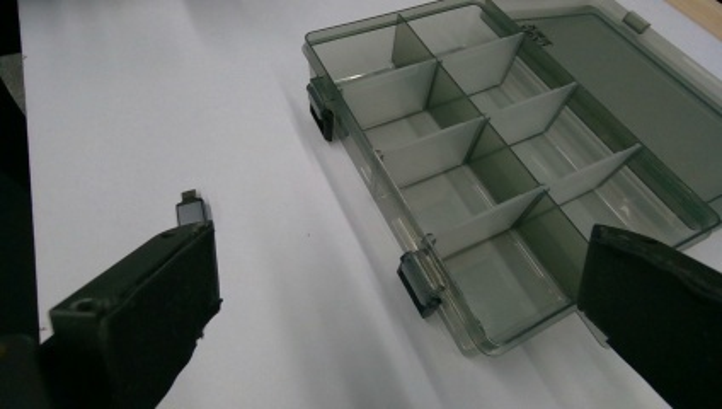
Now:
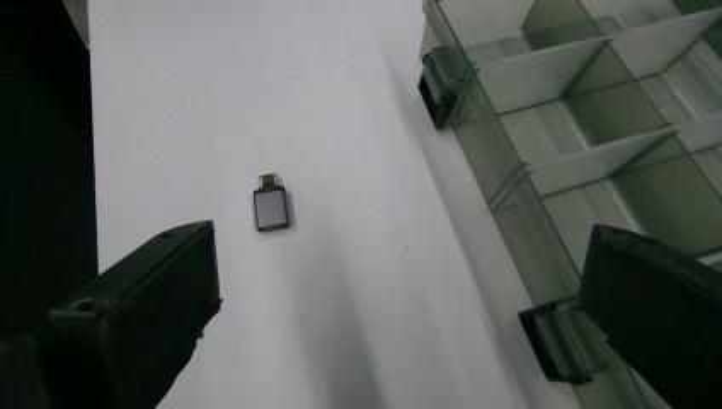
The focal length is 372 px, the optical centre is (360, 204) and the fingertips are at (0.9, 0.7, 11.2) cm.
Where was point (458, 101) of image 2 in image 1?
[335, 116]
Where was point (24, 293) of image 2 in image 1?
out of view
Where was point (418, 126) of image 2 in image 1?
[313, 142]
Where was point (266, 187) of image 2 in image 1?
[187, 200]
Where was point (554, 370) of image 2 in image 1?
[419, 304]
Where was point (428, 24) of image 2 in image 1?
[308, 62]
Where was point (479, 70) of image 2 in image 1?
[342, 90]
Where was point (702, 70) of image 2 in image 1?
[530, 80]
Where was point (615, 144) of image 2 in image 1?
[446, 130]
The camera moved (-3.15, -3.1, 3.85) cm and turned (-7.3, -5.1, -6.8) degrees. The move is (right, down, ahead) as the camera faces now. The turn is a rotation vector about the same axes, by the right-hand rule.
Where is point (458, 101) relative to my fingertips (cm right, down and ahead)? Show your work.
Same point in image 1: (335, 116)
Lens distortion: small
With the camera's turn undone = (335, 116) rotated by (7.3, 5.1, 6.8) degrees = (382, 64)
Shift in x = 382 - 458 = -76 px
Pixels from centre = 382 - 360 = 22 px
Depth = (focal length * move right - pixels from centre * move ahead) / shift = (372 * (-3.15) - 22 * 3.85) / (-76) = (-1171.8 - 84.7) / (-76) = -1256.5 / (-76) = 16.5 cm
Right of the camera = (x - centre x) * depth / focal length = (458 - 360) * 16.5 / 372 = 4.3 cm
Down from the camera = (y - centre y) * depth / focal length = (101 - 204) * 16.5 / 372 = -4.6 cm
Offset = (right, down, depth) - fingertips = (4.3, -4.6, 16.5) - (0.9, 0.7, 11.2) = (3.4, -5.3, 5.3) cm
Between the fingers? no
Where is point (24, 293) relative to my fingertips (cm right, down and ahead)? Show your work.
Same point in image 1: out of view, so can't triangulate
Depth: about 17.3 cm
Right of the camera: about -15.8 cm
Down from the camera: about 4.2 cm
Offset = (right, down, depth) - fingertips = (-15.8, 4.2, 17.3) - (0.9, 0.7, 11.2) = (-16.7, 3.5, 6.1) cm
Between the fingers? no
